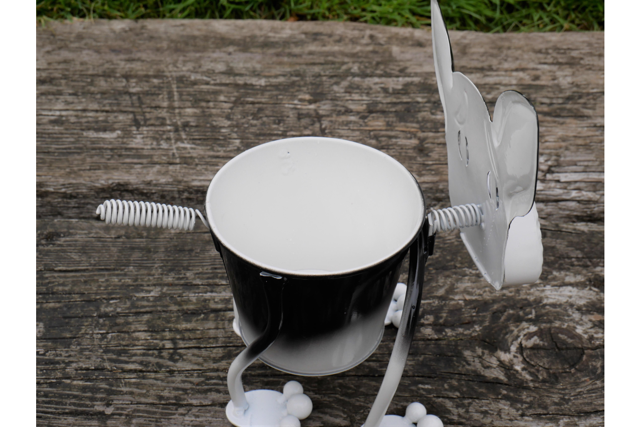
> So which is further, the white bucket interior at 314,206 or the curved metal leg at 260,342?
the white bucket interior
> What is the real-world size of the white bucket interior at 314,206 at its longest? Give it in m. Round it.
about 0.16 m
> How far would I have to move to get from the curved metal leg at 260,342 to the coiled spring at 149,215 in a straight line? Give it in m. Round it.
about 0.11 m
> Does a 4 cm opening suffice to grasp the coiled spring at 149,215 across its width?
yes
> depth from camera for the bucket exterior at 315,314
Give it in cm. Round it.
about 54 cm
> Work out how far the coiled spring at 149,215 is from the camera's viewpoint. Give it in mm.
about 528 mm
